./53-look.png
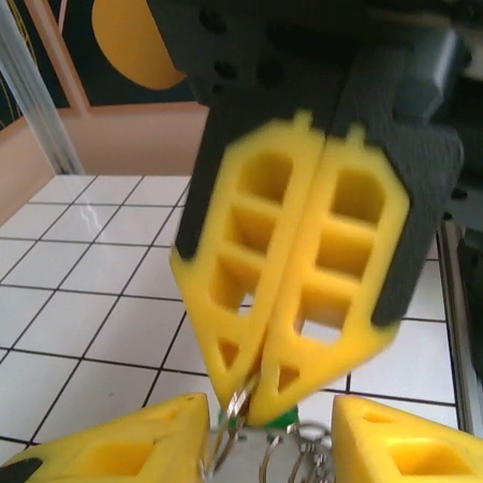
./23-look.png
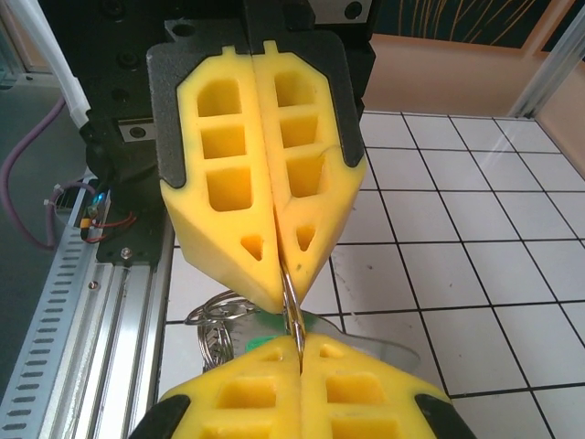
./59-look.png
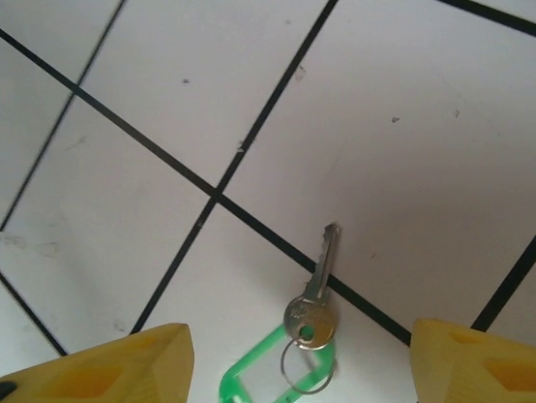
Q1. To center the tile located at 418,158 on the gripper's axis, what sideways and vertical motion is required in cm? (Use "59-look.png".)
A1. 3.9 cm right / 3.0 cm up

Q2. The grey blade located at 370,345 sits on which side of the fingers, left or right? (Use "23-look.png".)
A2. right

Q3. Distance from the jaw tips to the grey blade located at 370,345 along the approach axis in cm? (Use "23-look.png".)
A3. 23.5 cm

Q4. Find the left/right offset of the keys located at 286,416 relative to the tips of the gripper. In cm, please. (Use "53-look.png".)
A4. 0.4 cm right

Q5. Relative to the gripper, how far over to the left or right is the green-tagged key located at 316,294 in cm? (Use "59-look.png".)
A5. 0.6 cm right

